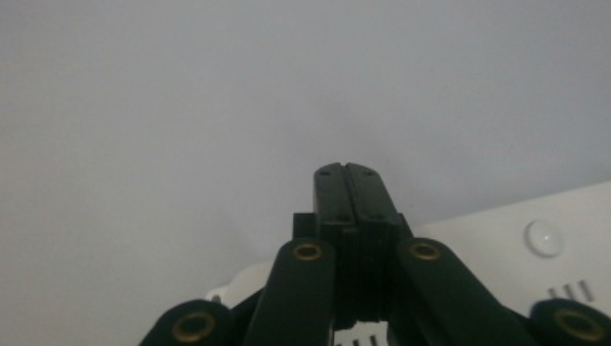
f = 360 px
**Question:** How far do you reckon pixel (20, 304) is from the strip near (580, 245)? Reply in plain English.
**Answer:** 23.4 centimeters or so.

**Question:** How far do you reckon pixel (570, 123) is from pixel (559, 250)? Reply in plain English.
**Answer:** 9.2 centimeters or so.

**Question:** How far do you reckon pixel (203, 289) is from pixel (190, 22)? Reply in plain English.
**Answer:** 15.9 centimeters or so.

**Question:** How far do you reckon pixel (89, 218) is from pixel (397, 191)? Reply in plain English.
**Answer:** 15.1 centimeters or so.

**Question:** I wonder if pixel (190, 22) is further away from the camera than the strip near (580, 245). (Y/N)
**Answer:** Y

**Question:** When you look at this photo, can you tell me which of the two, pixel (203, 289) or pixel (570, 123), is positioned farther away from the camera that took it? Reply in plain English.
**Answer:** Pixel (570, 123) is further away.

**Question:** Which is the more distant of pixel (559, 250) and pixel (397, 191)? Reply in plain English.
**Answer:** That's pixel (397, 191).

